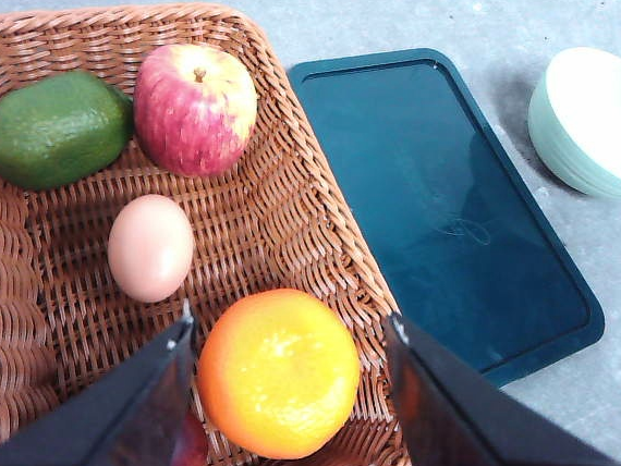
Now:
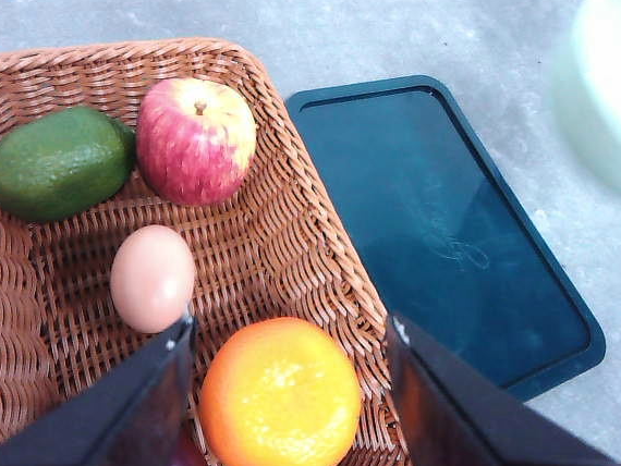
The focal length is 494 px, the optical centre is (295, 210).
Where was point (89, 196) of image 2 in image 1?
[86, 164]
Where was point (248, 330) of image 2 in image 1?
[247, 301]
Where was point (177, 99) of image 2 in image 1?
[175, 65]
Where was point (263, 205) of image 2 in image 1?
[263, 177]
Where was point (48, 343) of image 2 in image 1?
[45, 311]
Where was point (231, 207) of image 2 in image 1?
[230, 179]
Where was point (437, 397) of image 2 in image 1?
on the gripper
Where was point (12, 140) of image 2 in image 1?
[7, 105]
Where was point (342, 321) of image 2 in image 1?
[342, 294]
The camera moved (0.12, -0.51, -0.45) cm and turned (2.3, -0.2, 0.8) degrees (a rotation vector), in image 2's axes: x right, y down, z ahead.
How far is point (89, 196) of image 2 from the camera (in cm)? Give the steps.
Match in image 1: (86, 164)
Lens distortion: small
Without the rotation = (86, 164) rotated by (-2.3, 0.2, -0.8) degrees = (88, 187)
Disparity in y = 187 − 196 = -9 px, too small to triangulate
Estimated depth ≈ 28.1 cm
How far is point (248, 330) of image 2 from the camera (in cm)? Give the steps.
Match in image 1: (247, 301)
Lens distortion: small
Without the rotation = (247, 301) rotated by (-2.3, 0.2, -0.8) degrees = (250, 322)
Disparity in y = 322 − 330 = -8 px, too small to triangulate
Estimated depth ≈ 24.6 cm
